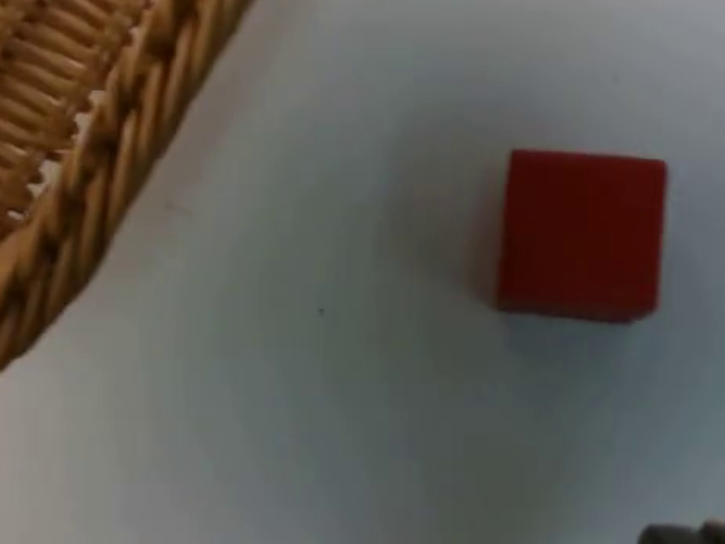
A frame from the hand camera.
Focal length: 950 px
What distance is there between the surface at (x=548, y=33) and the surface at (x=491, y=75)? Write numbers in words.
Three centimetres
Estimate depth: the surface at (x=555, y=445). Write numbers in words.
Thirty-four centimetres
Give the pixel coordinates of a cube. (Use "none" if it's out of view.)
(x=582, y=233)
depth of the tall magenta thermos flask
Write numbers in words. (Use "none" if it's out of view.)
none
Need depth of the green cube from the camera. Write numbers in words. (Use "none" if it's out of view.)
none
